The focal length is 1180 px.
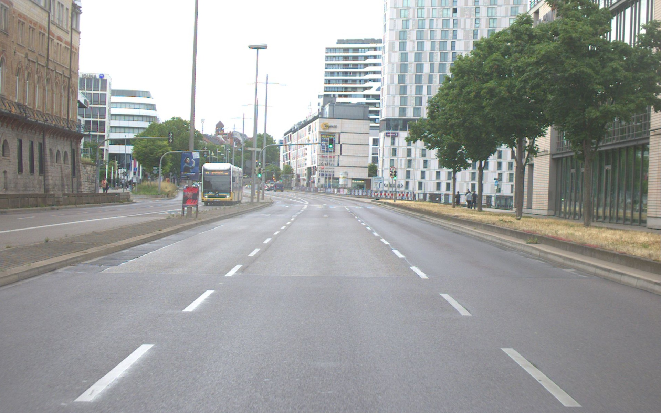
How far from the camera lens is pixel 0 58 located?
235ft

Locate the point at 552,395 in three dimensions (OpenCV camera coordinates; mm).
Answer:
(1658, 1419, 8716)

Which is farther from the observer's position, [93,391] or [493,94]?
[493,94]

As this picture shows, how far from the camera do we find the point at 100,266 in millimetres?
21923

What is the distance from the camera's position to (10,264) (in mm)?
19633

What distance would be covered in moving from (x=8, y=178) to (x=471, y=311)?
200ft

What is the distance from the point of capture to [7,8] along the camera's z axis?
72183 millimetres

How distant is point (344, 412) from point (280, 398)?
735 millimetres

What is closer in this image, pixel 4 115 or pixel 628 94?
pixel 628 94

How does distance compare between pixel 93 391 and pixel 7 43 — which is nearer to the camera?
pixel 93 391

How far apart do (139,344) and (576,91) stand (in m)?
34.7

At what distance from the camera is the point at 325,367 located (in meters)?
10.1

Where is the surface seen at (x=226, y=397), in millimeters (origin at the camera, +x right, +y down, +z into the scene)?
(-740, 1410, 8577)

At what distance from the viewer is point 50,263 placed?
813 inches

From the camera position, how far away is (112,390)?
29.0ft

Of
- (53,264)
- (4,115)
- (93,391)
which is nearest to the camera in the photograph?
(93,391)

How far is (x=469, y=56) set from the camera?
58708mm

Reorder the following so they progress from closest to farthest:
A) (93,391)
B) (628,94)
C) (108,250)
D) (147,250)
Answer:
(93,391)
(108,250)
(147,250)
(628,94)

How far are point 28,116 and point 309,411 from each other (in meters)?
70.5

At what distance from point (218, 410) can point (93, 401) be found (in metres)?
0.92

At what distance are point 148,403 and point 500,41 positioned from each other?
50170 mm

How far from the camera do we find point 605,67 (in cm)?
4145

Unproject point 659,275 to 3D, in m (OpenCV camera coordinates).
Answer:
(5.39, 1.18, 19.21)
